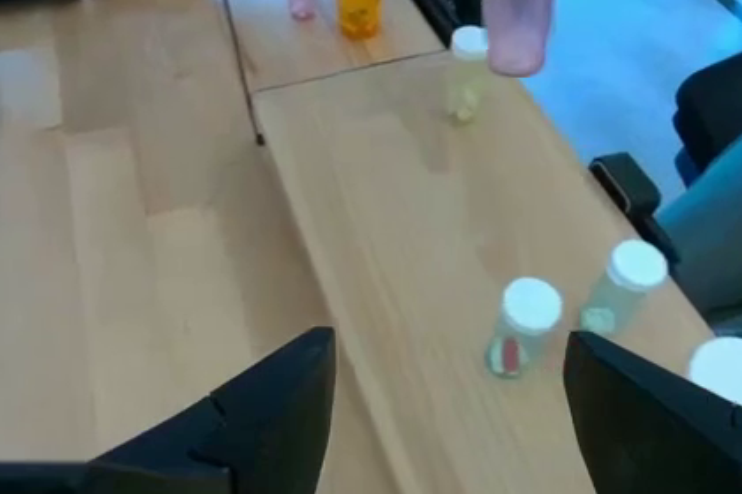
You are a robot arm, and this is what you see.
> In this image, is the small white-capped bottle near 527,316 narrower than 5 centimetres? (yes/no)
yes
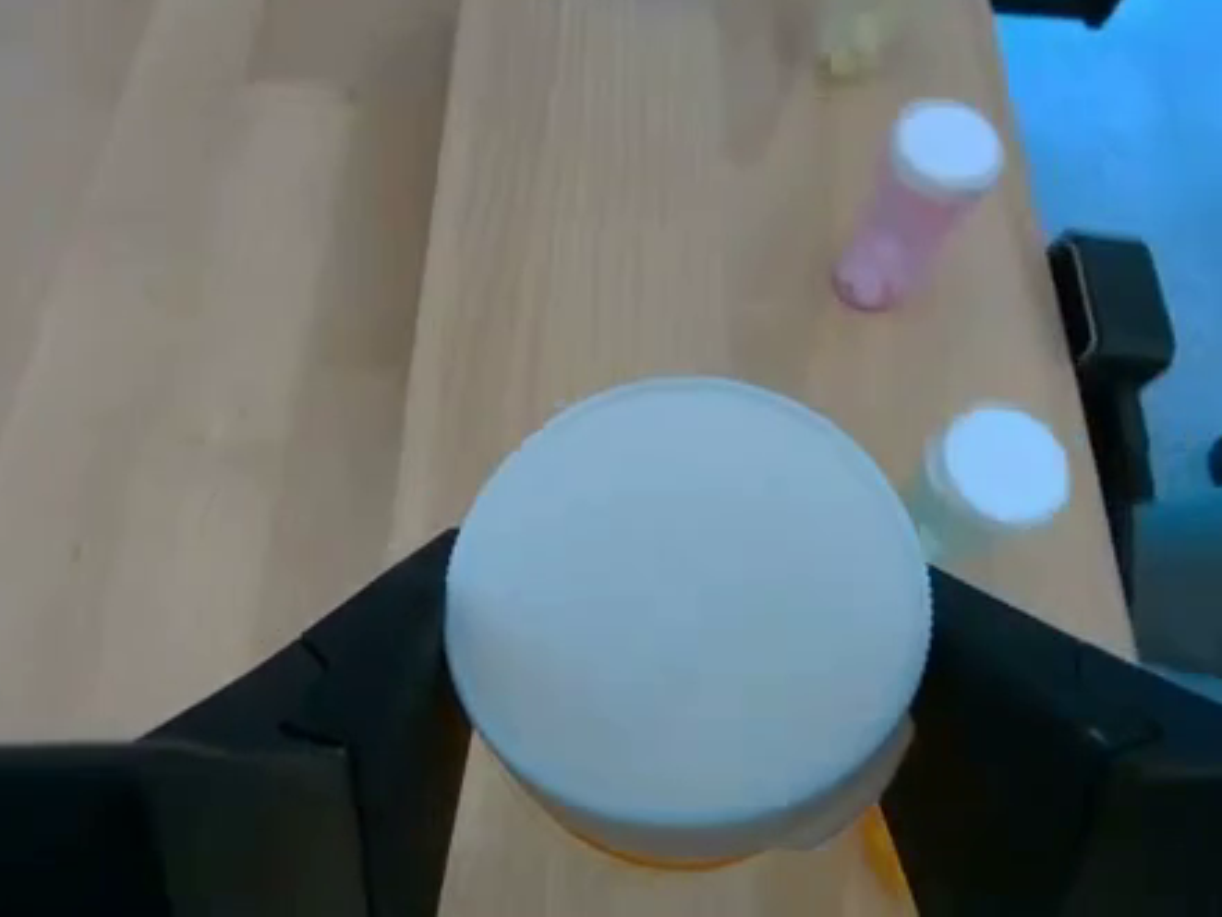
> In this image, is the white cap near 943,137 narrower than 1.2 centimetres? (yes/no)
no
